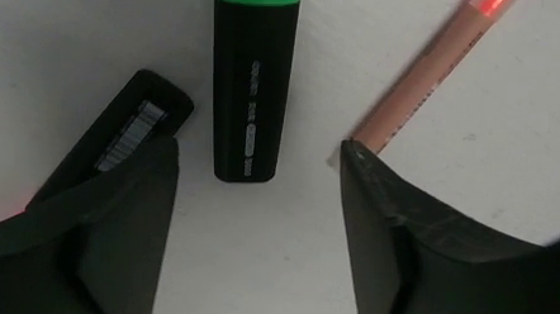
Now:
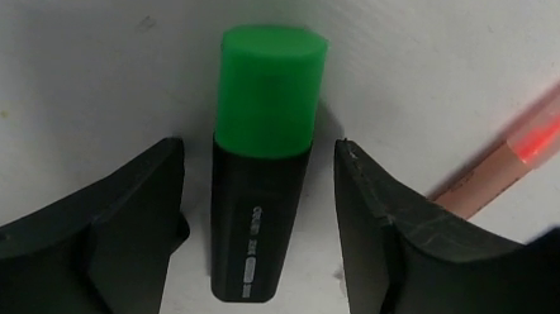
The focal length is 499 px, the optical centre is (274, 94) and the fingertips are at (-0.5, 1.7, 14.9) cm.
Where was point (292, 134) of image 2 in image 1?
out of view
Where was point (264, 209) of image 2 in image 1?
[261, 63]
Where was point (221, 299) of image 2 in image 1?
[224, 180]
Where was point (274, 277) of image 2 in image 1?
[274, 145]
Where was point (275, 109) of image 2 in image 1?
out of view
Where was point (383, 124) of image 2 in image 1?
out of view
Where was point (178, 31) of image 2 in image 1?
out of view
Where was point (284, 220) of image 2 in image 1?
[281, 73]
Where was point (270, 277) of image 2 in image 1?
[270, 145]
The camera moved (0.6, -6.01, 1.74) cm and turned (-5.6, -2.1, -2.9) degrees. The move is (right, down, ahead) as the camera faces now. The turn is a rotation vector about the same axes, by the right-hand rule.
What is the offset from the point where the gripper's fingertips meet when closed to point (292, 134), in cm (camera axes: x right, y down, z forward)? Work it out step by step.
In image 1: out of view, so can't triangulate
Depth ~ 13.1 cm
Right of the camera = (x - centre x) * depth / focal length = (292 - 274) * 13.1 / 499 = 0.5 cm
Down from the camera = (y - centre y) * depth / focal length = (134 - 94) * 13.1 / 499 = 1.1 cm
Offset = (right, down, depth) - fingertips = (0.5, 1.1, 13.1) - (-0.5, 1.7, 14.9) = (1.0, -0.6, -1.8) cm
Would closing now pinch that exact spot? no
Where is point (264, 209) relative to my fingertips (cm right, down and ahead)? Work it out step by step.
In image 1: (261, 63)
Lens distortion: small
With the camera's turn undone = (261, 63) rotated by (5.6, 2.1, 2.9) degrees = (282, 13)
Shift in y = 13 - 209 = -196 px
Pixels from centre = 13 - 94 = -81 px
Depth = (focal length * move down - pixels from centre * move ahead) / shift = (499 * (-6.01) - (-81) * 1.74) / (-196) = (-2998.99 - (-140.94)) / (-196) = -2858.05 / (-196) = 14.6 cm
Right of the camera = (x - centre x) * depth / focal length = (264 - 274) * 14.6 / 499 = -0.3 cm
Down from the camera = (y - centre y) * depth / focal length = (209 - 94) * 14.6 / 499 = 3.4 cm
Offset = (right, down, depth) - fingertips = (-0.3, 3.4, 14.6) - (-0.5, 1.7, 14.9) = (0.2, 1.7, -0.3) cm
Would closing now pinch that exact spot? yes
